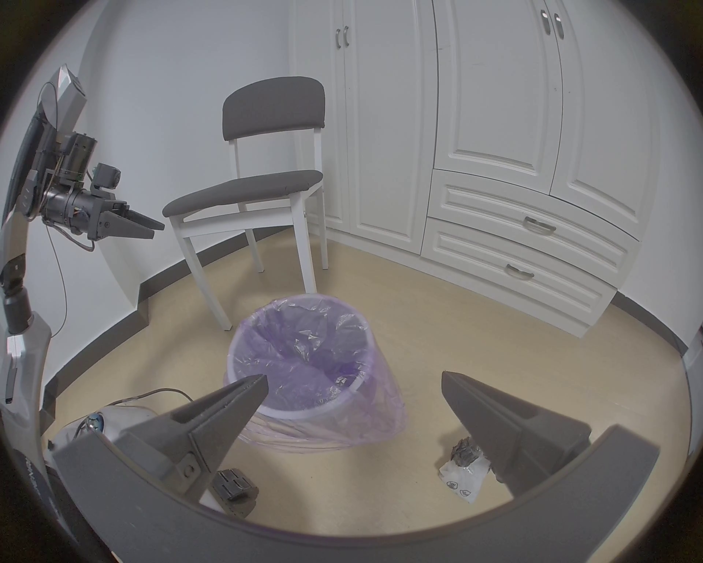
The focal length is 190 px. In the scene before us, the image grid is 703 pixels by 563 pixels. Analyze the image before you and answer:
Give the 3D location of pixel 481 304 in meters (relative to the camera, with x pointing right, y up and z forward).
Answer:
(0.516, -0.088, 0.662)

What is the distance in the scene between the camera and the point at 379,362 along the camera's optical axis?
255 mm

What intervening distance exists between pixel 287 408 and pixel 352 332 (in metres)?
0.14

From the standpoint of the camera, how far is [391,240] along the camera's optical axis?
871 millimetres

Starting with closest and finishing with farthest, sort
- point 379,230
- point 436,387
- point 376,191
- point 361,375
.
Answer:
1. point 361,375
2. point 436,387
3. point 376,191
4. point 379,230

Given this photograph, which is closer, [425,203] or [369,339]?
[369,339]

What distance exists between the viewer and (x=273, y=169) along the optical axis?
1071 mm

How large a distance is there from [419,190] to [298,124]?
1.645 ft

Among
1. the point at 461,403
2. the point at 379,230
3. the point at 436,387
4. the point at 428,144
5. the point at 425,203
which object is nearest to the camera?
the point at 461,403

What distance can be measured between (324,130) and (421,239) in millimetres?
699

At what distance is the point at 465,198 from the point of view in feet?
1.86

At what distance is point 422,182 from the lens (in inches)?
25.33

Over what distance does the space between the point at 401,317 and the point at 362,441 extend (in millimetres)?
462

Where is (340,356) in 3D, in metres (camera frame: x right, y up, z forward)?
(-0.016, -0.106, 0.260)

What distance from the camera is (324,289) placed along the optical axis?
2.538 feet

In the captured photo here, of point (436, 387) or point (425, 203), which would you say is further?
point (425, 203)

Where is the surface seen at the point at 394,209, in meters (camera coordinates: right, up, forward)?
(0.184, 0.314, 0.779)

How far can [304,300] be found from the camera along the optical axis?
1.176 ft

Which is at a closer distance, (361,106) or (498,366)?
(498,366)

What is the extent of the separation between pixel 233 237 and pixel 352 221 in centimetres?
75.7

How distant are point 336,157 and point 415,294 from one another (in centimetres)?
73.6

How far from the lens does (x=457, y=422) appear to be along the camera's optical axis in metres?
0.35

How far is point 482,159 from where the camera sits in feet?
1.55
